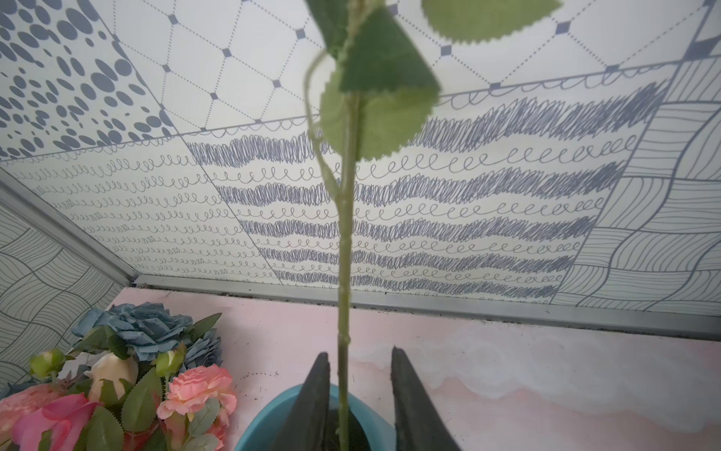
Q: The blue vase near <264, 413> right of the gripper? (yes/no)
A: No.
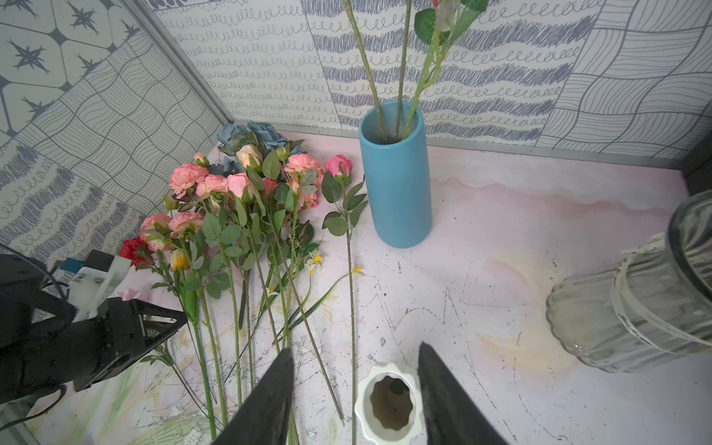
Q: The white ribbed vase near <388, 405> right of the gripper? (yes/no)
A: Yes.
